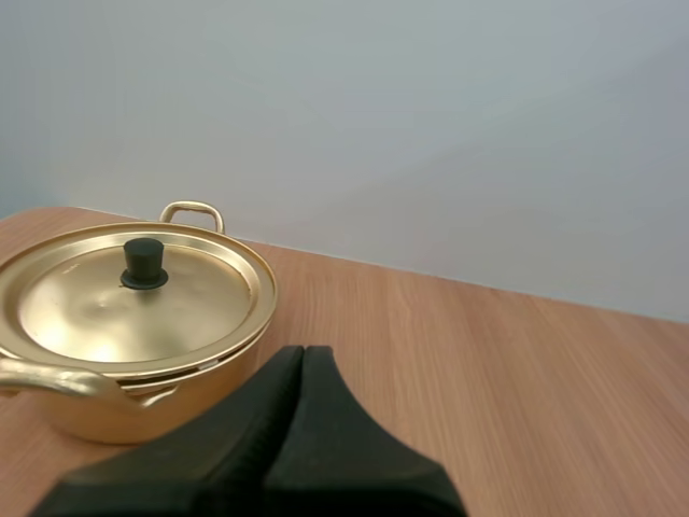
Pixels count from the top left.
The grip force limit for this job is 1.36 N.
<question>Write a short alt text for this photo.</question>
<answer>Lidded metal pot on a wooden table</answer>
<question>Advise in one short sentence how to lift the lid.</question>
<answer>Grip the black knob from both sides and raise it straight up.</answer>
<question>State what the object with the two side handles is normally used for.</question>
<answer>Cooking food such as soup or noodles</answer>
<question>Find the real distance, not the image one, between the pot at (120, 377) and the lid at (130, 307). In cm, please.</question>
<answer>5.4 cm</answer>
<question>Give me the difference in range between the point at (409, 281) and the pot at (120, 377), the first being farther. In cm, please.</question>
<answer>29.3 cm</answer>
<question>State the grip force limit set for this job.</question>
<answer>1.36 N</answer>
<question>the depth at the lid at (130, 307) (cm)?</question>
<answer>23.9 cm</answer>
